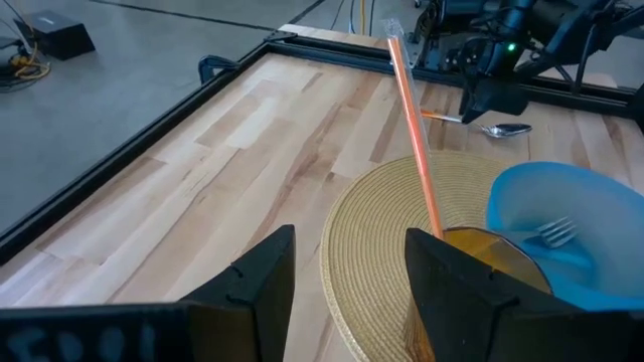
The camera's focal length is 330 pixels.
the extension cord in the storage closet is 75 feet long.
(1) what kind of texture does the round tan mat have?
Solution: it has a woven texture with rings going around it.
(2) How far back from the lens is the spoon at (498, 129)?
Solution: 51.5 centimeters
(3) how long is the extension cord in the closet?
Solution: 75 feet
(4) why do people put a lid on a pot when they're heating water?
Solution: the lid keeps heat in so the water boils faster.
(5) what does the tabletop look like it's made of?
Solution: it looks like it's made of wood.
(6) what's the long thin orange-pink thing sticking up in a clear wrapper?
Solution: straw
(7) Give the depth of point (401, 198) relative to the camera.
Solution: 42.4 centimeters
